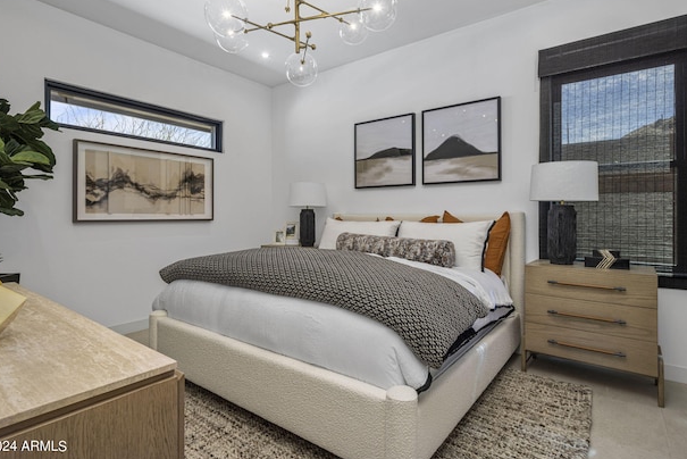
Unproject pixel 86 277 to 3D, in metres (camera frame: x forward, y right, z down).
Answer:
(3.10, -2.13, 0.40)

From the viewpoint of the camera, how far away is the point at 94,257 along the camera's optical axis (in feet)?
10.3

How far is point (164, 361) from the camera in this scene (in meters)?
0.81

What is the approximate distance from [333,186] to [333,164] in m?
0.25

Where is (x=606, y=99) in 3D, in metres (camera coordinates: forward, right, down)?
(2.58, 1.87, -0.92)

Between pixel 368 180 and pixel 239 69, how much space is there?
6.29 ft

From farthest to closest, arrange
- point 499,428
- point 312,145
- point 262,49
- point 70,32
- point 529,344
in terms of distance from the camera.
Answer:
point 312,145 → point 262,49 → point 70,32 → point 529,344 → point 499,428

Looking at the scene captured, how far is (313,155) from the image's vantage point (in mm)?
4250

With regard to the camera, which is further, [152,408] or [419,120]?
[419,120]

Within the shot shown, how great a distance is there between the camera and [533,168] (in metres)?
2.54

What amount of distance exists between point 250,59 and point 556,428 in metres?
3.95

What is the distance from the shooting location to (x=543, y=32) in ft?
9.13

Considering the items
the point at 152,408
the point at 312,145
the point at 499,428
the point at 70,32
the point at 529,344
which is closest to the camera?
the point at 152,408

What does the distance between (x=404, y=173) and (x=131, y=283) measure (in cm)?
273

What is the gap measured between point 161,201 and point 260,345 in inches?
94.5

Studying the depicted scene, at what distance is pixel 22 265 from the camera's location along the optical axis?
2772 millimetres

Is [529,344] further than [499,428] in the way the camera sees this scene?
Yes

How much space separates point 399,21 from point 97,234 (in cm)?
312

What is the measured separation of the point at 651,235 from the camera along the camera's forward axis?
7.94 feet

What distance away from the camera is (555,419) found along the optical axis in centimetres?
187

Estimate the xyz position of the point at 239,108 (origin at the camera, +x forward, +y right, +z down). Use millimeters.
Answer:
(4268, -1206, -1400)

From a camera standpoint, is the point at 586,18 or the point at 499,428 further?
the point at 586,18

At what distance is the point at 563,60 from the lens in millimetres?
2672
